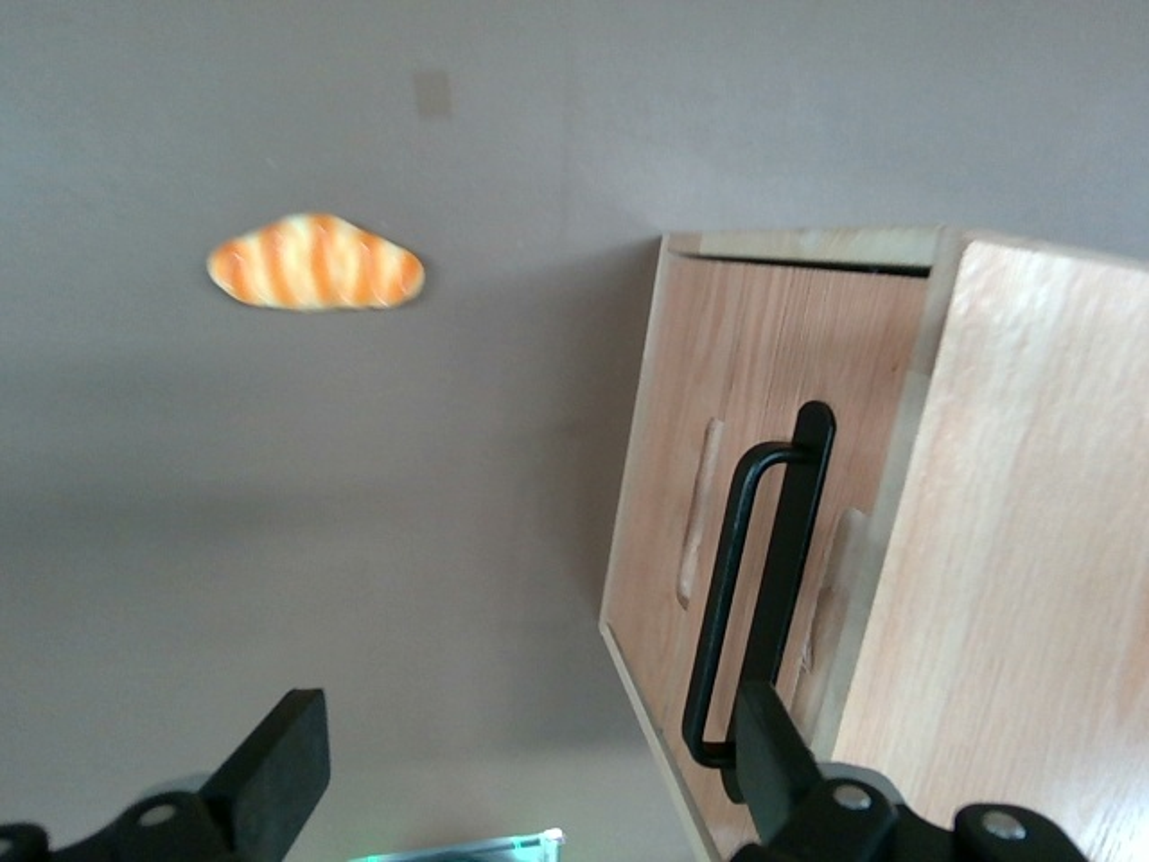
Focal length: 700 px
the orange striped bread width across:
6.2 centimeters
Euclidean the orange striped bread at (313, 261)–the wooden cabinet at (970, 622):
42.2 centimeters
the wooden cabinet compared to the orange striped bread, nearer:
The wooden cabinet
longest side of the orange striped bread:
13.5 centimeters
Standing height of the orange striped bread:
3.6 centimeters
